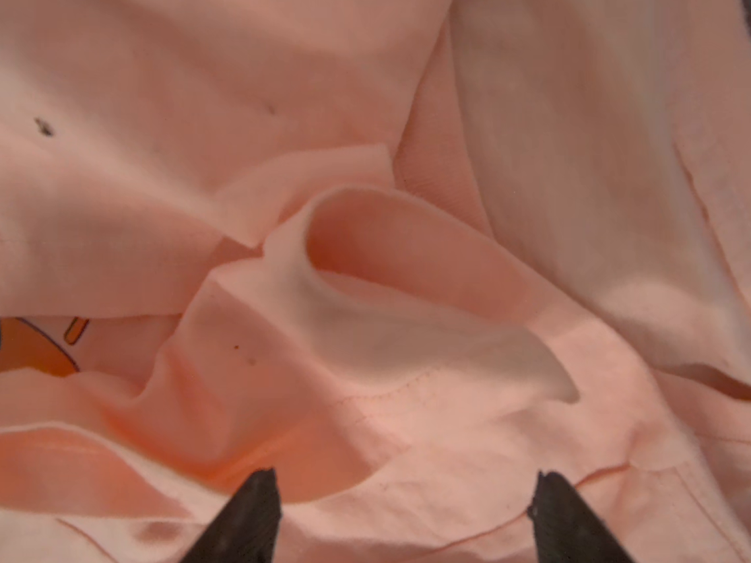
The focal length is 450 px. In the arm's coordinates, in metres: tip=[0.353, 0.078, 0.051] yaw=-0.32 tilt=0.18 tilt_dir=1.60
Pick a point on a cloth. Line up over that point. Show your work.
Cloth: pixel (344, 103)
Going straight down, the gripper lands at: (401, 422)
Gap right in the picture ≈ -0.016 m
Gap up in the picture ≈ 0.073 m
Picture right, in the arm's axes = (cos(yaw), sin(yaw)) = (cos(-0.32), sin(-0.32)) = (0.949, -0.315)
Picture up, in the arm's axes = (-sin(yaw), cos(yaw)) = (0.315, 0.949)
Move = gap right · picture right + gap up · picture up = -0.016 · (0.949, -0.315) + 0.073 · (0.315, 0.949) = (0.008, 0.074) m
Goal = tip + move = (0.353, 0.078) + (0.008, 0.074) = (0.361, 0.152) m
Length of the move = √(0.008² + 0.074²) = 0.074 m
Lined up already (within 0.02 m)? 0.074 ≥ 0.02, so no
